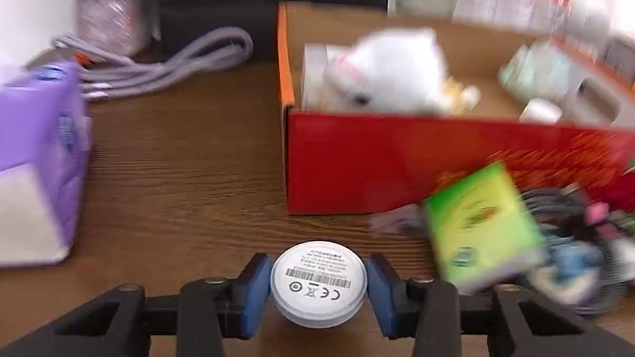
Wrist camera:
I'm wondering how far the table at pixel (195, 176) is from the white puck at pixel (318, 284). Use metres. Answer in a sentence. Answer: The vector from the white puck at pixel (318, 284) to the table at pixel (195, 176) has a length of 0.154 metres.
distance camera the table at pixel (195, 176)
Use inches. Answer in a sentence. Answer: The estimated depth of the table at pixel (195, 176) from the camera is 10.0 inches.
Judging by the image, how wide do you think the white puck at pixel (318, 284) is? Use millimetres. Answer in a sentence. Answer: The physical width of the white puck at pixel (318, 284) comes out to 32 millimetres.
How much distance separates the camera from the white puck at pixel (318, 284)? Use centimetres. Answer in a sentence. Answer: From the lens, the white puck at pixel (318, 284) is about 12.7 centimetres away.
